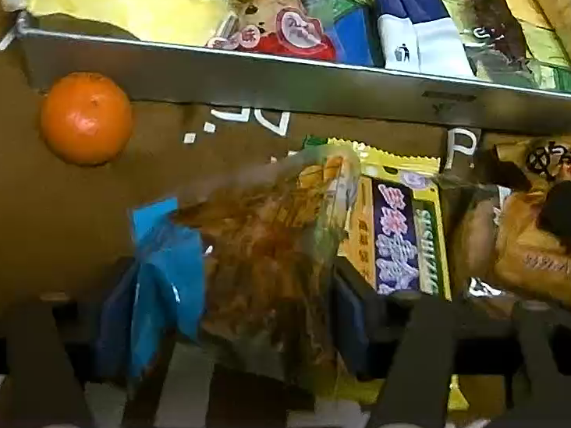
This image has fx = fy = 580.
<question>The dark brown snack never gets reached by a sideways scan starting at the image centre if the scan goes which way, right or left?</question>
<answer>Left</answer>
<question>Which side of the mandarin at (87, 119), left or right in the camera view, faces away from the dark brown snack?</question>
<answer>Left</answer>
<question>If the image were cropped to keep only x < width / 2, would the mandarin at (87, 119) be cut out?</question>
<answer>No</answer>
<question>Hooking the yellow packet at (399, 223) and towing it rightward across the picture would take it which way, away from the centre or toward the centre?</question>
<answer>Away from the centre</answer>
